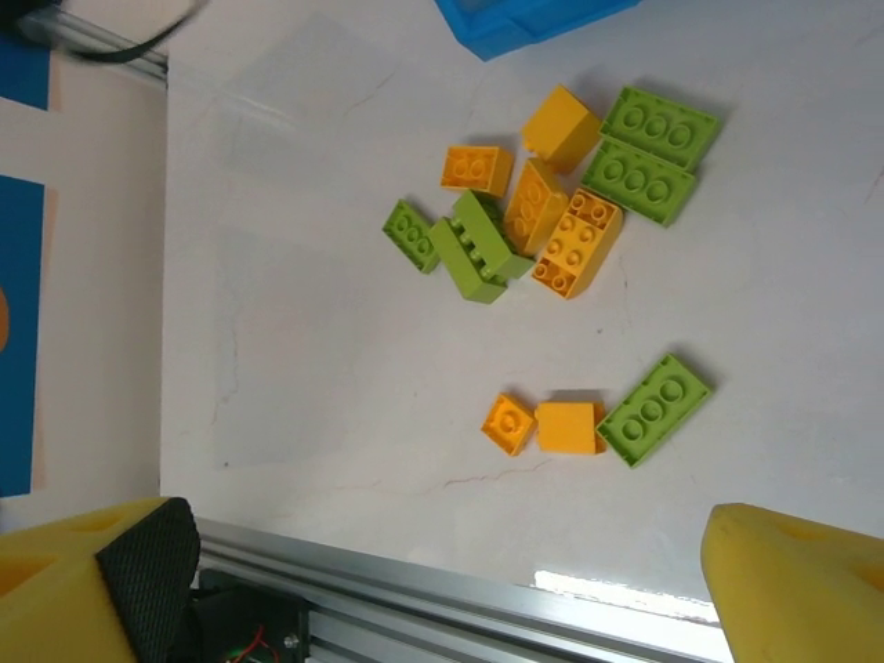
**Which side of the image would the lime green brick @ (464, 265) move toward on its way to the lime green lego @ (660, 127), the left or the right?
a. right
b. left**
a.

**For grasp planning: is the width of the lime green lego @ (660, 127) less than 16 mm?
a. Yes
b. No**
b.

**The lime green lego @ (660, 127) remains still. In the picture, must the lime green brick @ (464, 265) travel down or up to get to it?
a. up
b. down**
a.

